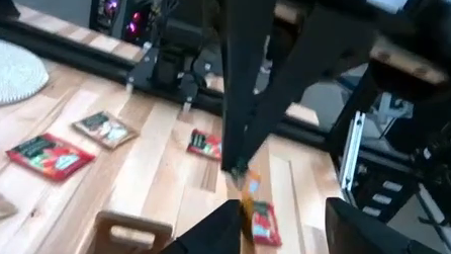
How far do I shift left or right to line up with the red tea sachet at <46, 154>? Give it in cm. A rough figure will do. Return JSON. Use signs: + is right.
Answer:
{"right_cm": -27}
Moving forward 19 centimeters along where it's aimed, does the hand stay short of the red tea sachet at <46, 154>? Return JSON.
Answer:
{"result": true}
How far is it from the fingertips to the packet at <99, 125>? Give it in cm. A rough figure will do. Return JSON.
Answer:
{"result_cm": 45}
